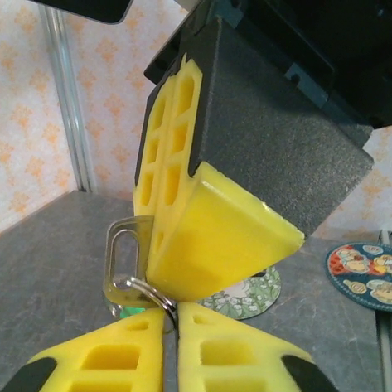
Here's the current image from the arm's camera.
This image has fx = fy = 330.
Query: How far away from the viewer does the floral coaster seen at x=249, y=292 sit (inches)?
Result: 20.0 inches.
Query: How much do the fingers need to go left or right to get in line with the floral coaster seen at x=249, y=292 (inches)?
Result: Right: 4.7 inches.
